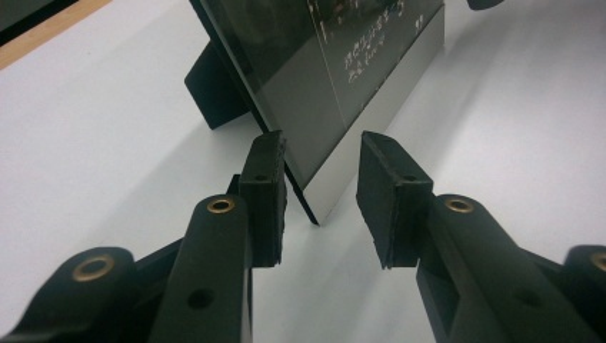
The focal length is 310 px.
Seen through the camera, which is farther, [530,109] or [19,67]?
[19,67]

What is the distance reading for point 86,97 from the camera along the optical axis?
0.235m

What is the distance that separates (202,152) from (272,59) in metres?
0.105

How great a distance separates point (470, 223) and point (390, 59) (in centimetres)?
12.1

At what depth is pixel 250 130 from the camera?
0.196 m

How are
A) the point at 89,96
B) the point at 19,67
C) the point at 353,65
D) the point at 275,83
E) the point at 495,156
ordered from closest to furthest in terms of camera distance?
the point at 275,83, the point at 353,65, the point at 495,156, the point at 89,96, the point at 19,67

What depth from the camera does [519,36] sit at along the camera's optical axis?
8.60 inches

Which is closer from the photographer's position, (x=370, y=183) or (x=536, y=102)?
(x=370, y=183)

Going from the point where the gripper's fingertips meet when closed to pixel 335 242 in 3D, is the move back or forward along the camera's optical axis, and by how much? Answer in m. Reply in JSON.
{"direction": "forward", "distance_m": 0.041}

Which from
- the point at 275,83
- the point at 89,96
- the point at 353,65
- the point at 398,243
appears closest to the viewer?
the point at 398,243

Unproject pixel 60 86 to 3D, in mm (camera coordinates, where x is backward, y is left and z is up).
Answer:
(-248, 195, 69)

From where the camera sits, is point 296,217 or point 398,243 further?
point 296,217

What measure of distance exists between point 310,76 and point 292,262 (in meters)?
0.084

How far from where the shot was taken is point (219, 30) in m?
0.085

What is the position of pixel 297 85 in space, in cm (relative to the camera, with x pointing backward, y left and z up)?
(-10.7, 0.2, 3.0)

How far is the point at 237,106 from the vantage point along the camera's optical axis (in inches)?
7.83

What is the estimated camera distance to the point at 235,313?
4.7cm

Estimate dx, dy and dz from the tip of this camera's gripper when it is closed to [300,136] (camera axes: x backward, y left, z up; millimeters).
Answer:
(-7, 6, 8)

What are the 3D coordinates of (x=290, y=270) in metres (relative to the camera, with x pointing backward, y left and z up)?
(-0.144, 0.006, -0.046)

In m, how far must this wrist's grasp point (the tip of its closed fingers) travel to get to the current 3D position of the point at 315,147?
0.027

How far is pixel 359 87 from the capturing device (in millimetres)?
149

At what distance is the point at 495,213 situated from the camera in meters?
0.148

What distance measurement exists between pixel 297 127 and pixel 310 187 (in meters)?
0.035

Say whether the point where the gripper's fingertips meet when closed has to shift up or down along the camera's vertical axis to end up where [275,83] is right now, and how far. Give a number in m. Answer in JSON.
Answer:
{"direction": "up", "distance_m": 0.026}

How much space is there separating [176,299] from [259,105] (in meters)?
0.064

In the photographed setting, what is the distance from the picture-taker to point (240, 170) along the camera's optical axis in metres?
0.179

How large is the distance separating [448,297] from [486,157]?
12.2cm
